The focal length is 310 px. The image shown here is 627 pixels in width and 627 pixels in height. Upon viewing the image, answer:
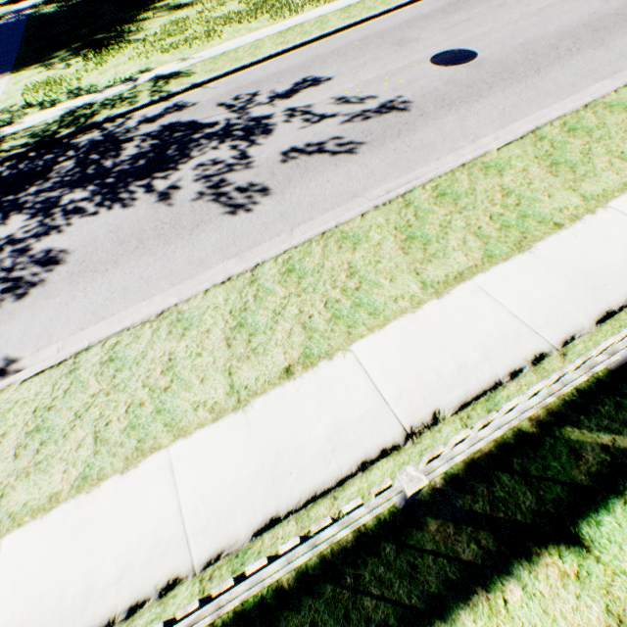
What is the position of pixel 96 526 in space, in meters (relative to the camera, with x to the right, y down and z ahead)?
(-2.09, 2.05, 3.02)

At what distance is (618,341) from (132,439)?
4451mm

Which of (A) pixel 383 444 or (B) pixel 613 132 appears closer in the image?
(A) pixel 383 444

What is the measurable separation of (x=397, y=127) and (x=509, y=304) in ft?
15.6

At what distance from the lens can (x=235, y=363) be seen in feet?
12.4

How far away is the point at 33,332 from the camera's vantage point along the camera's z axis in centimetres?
489

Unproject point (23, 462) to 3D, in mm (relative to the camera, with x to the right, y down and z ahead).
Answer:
(-3272, 1683, 3531)

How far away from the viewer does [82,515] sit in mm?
3100

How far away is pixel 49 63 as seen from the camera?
650 inches

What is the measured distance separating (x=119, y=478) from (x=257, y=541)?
5.37 feet

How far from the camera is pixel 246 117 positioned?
812 cm

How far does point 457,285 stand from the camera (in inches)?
153

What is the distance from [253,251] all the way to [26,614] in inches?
180

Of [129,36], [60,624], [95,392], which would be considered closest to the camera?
[60,624]

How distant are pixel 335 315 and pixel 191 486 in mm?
2385

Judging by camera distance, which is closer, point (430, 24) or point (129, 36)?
point (430, 24)

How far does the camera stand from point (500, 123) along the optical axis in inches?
234

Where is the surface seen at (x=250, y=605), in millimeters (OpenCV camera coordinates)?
(-517, 2390, 2562)

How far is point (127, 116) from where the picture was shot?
32.2ft

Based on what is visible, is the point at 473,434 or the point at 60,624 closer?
the point at 473,434

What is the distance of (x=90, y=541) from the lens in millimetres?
2957

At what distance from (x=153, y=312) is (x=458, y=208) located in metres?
4.73

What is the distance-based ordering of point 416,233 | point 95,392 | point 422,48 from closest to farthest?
1. point 95,392
2. point 416,233
3. point 422,48
